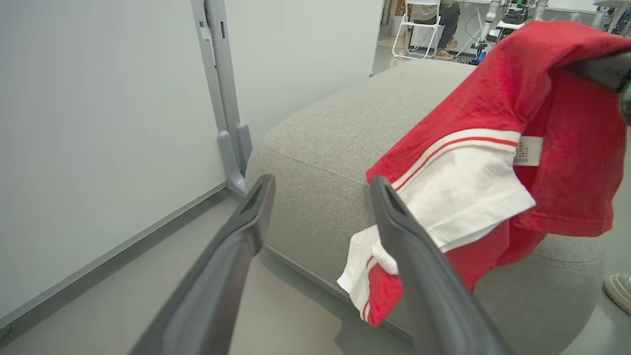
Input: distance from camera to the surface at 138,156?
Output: about 52.4 centimeters
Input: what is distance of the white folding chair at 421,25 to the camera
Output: about 238.4 centimeters
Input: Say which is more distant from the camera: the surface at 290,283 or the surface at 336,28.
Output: the surface at 336,28
